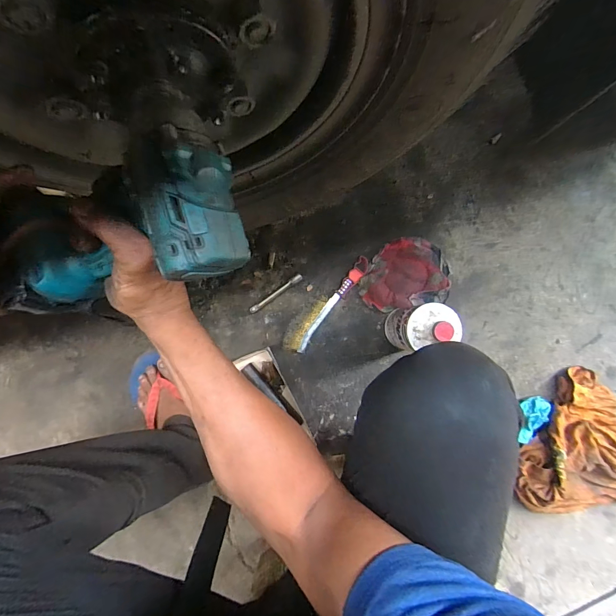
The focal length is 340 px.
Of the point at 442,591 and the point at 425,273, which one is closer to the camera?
the point at 442,591

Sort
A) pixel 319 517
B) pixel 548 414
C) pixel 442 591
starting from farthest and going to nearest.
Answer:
pixel 548 414 → pixel 319 517 → pixel 442 591

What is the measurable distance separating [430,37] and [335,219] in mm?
431

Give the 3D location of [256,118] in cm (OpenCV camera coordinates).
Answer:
(-5.9, -22.8, 41.4)

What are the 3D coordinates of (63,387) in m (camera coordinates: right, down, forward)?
(-0.465, 0.152, 0.689)

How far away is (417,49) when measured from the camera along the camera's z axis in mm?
302

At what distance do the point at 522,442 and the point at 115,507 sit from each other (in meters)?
0.690

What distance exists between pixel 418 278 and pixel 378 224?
0.138 meters

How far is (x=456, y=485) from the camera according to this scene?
10.13 inches

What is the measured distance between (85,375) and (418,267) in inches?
26.95

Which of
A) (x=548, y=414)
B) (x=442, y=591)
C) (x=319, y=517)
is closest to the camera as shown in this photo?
(x=442, y=591)

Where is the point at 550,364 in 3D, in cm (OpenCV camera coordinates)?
(50.7, 11.7, 69.0)

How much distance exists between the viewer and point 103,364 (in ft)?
2.255

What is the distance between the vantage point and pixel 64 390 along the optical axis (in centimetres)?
68.9

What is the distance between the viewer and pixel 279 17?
30.2 cm

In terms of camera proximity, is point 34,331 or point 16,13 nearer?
point 16,13

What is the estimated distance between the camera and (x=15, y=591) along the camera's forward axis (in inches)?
11.34

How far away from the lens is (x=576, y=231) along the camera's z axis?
69.5 centimetres

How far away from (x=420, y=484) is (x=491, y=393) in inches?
3.61

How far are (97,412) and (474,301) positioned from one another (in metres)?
0.780

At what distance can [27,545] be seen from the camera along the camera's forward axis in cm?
30.9

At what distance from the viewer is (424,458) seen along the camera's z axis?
269 mm

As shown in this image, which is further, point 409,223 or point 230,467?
point 409,223
